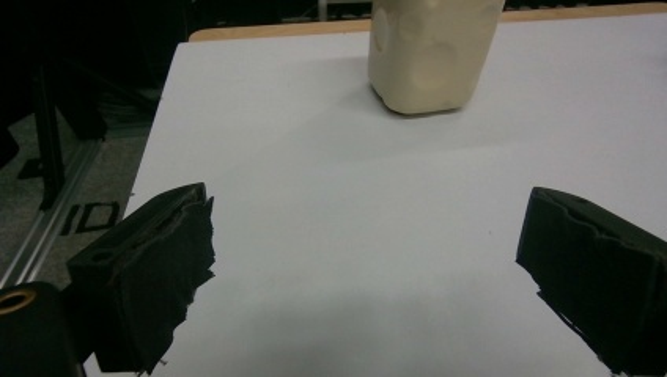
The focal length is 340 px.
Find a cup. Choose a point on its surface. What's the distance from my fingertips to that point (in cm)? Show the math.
Where the fingertips would meet: at (364, 208), depth ≈ 11.2 cm
Cup: at (431, 54), depth ≈ 24.7 cm
Forward = object depth - fingertip depth = 24.7 - 11.2 = 13.5 cm
Right of the fingertips ≈ 6.2 cm
Down from the fingertips ≈ -10.4 cm
Straight-line distance = sqrt(forward^2 + right^2 + down^2) = sqrt(13.5^2 + 6.2^2 + (-10.4)^2) = 18.1 cm
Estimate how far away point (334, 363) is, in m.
0.153
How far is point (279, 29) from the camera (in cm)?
48.1
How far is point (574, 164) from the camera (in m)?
0.251
